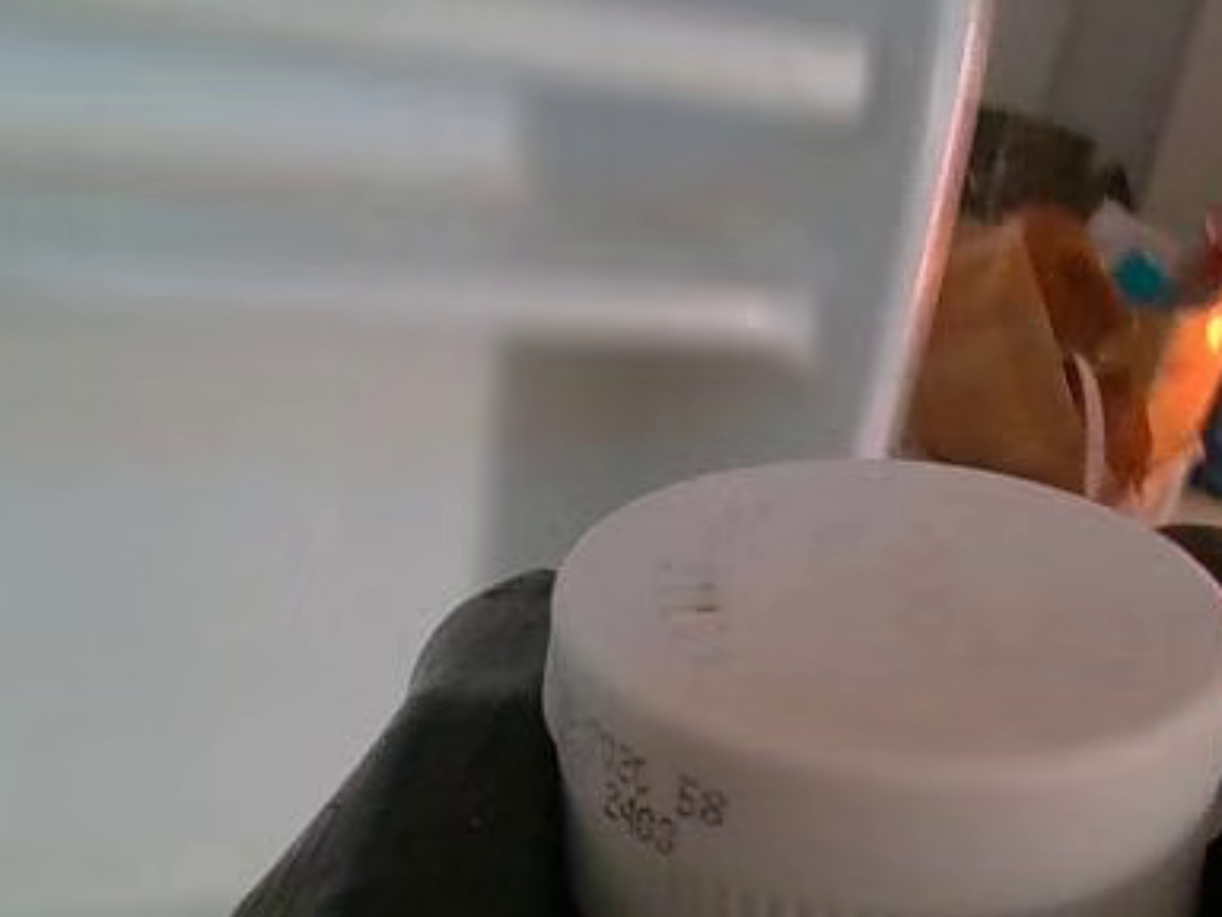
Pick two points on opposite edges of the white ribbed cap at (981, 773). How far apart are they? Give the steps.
Real size ≈ 3.3 cm
Opposite edges: (550, 730), (1219, 797)
Apparent size = √((1219 − 550)² + (797 − 730)²) = 672 px
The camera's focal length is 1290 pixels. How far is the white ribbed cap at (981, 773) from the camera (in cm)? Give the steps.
Depth = focal length × real size ÷ apparent size = 1290 × 3.3 ÷ 672 = 6.3 cm
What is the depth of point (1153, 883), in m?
0.06
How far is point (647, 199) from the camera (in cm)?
25.5
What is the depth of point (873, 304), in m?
0.24
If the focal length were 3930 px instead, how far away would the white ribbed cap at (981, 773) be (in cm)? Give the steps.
Depth = focal length × real size ÷ apparent size = 3930 × 3.3 ÷ 672 = 19.3 cm
